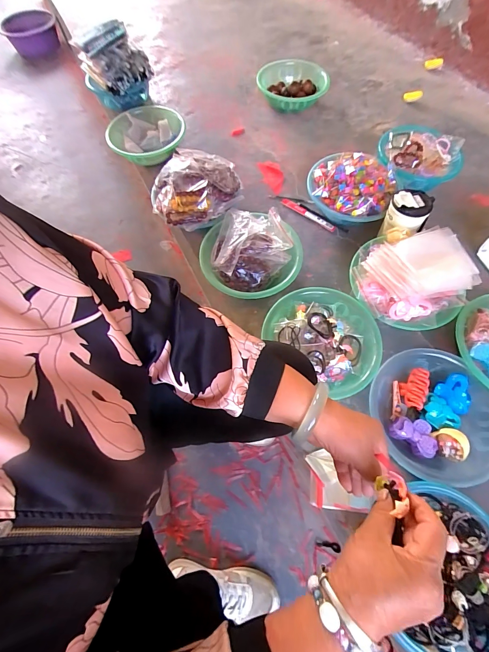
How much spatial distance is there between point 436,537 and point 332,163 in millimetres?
815

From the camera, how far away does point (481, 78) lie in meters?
1.068

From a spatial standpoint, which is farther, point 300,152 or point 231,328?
point 300,152

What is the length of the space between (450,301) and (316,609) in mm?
620

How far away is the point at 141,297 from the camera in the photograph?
0.306m

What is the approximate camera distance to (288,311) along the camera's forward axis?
68.6 cm

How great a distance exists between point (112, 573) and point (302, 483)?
0.595 meters

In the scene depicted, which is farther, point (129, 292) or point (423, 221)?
point (423, 221)

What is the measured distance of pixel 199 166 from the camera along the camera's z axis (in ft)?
2.501

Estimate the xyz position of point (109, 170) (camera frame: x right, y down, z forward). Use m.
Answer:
(-0.574, -0.664, 1.286)

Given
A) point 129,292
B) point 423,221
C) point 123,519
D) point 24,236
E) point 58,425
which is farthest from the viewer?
point 423,221

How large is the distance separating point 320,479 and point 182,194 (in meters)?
0.701

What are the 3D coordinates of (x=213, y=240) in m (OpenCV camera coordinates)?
(-0.077, -0.216, 0.760)

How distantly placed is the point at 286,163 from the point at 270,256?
0.424 metres

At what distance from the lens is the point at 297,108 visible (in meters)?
1.023

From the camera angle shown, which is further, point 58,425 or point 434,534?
point 434,534

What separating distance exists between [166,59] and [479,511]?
1.846 meters

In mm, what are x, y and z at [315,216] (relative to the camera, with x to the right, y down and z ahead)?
(198, -305, 839)

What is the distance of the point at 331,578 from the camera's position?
0.246m

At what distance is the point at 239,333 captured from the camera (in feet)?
1.121

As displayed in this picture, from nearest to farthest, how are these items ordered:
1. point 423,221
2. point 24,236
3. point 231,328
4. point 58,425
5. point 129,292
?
1. point 24,236
2. point 58,425
3. point 129,292
4. point 231,328
5. point 423,221

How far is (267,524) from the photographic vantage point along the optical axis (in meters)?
0.706

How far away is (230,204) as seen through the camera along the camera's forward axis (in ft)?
2.567
